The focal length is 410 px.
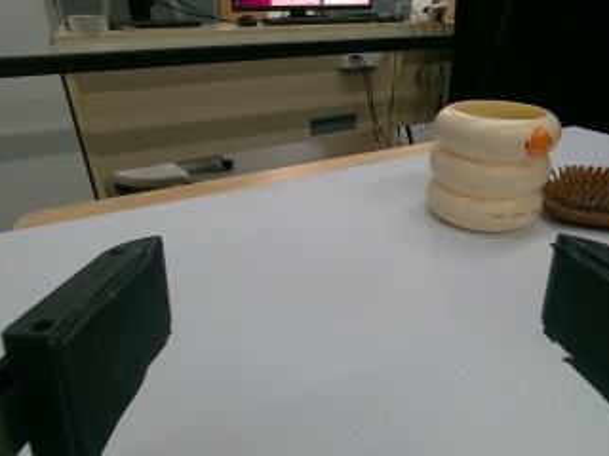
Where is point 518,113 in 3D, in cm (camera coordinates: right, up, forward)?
(19.2, 10.3, 36.6)

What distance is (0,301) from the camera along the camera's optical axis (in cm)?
29.1

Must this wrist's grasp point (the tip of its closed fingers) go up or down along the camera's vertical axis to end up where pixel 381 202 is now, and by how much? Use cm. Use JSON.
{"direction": "up", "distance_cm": 3.4}

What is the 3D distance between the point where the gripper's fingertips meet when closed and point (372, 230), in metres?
0.264

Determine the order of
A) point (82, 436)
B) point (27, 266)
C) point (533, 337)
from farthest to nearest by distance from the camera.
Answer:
point (27, 266) > point (533, 337) > point (82, 436)

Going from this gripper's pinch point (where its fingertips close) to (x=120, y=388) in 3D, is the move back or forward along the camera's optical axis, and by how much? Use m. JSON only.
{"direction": "back", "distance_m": 0.040}

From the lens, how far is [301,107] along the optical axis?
62.20 inches

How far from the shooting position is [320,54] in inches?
46.71

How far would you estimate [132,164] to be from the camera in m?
1.418

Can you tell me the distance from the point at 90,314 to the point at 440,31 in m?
1.862

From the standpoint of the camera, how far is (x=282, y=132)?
159.9cm

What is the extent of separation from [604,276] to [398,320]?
19.8 cm

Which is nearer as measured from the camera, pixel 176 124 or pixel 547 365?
pixel 547 365

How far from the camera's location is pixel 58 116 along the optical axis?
4.026 ft

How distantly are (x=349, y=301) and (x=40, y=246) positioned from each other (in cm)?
27.1

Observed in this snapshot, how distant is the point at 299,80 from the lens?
152.1 cm

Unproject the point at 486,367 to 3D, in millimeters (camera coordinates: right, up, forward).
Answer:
(102, -78, 228)

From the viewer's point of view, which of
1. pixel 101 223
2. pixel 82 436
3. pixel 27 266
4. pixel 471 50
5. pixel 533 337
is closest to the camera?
pixel 82 436

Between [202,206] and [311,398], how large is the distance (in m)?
0.262

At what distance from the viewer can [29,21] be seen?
1.128 metres

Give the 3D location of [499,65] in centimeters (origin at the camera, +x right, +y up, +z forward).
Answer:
(67.6, 56.4, 141.3)

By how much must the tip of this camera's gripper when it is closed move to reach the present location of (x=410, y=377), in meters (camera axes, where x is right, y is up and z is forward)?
(0.046, -0.074, 0.110)

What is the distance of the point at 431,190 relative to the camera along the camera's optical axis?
0.387m

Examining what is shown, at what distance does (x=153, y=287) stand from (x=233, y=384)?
0.507 ft

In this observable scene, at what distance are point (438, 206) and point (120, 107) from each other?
123.2cm

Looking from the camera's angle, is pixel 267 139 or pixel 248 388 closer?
pixel 248 388
